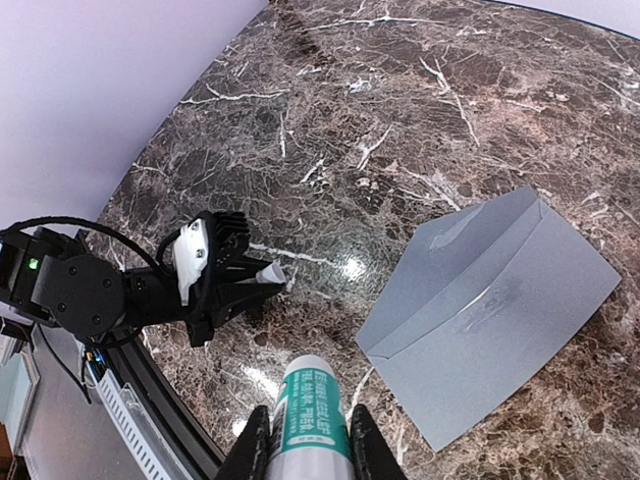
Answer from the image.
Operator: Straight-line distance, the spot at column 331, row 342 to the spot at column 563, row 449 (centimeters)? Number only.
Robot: 23.3
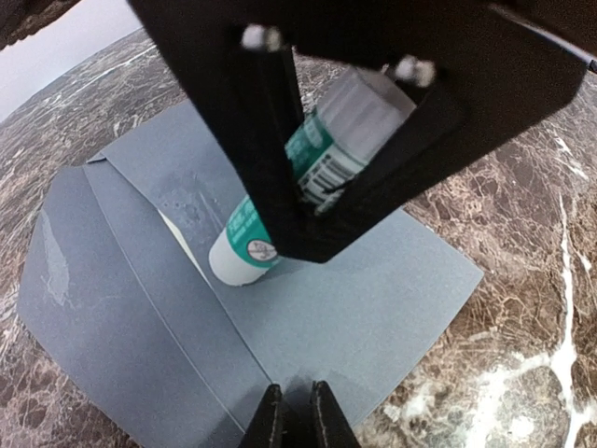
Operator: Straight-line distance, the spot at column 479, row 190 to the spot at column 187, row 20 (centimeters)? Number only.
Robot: 15.8
